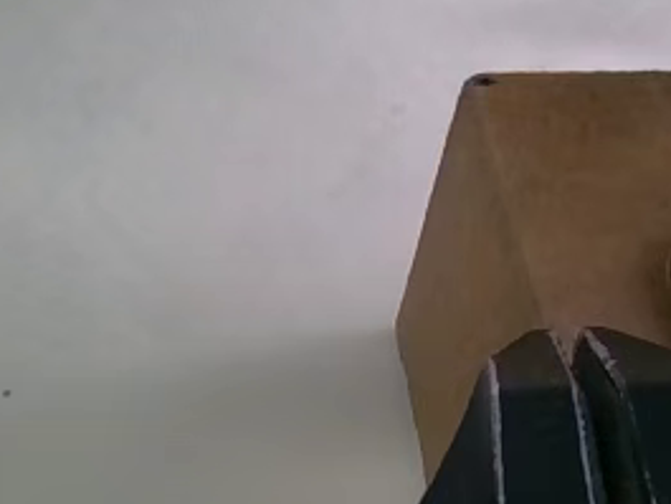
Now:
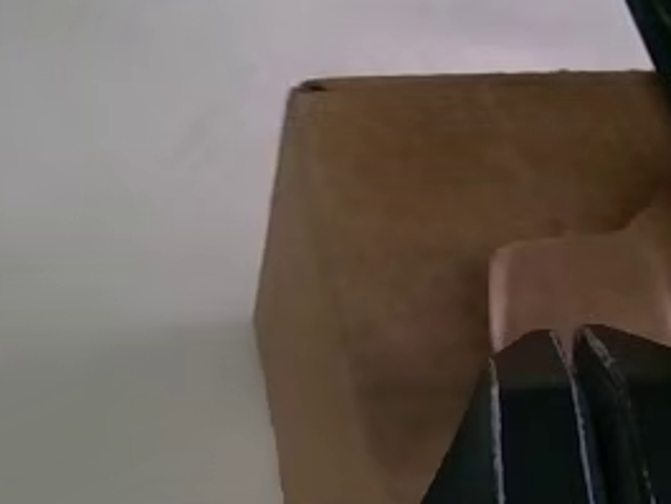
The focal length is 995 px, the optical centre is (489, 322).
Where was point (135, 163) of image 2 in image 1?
[280, 182]
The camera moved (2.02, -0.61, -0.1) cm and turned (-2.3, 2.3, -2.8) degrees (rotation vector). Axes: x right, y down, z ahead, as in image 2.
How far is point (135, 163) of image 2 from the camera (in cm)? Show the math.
In image 1: (280, 182)
Lens distortion: small
Without the rotation = (280, 182) rotated by (2.3, -2.3, 2.8) degrees = (245, 128)
Shift in x = 245 - 135 = 110 px
Pixels from centre = 245 - 489 = -244 px
Depth = (focal length * move right - pixels from centre * move ahead) / shift = (995 * 2.02 - (-244) * (-0.1)) / 110 = (2009.9 - 24.4) / 110 = 1985.5 / 110 = 18.1 cm
